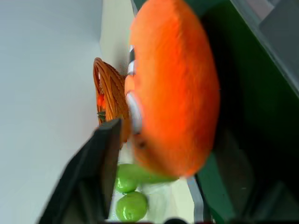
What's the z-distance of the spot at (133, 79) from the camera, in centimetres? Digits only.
9.0
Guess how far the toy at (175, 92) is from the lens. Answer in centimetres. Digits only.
7.4
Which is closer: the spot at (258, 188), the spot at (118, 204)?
spot at (258, 188)
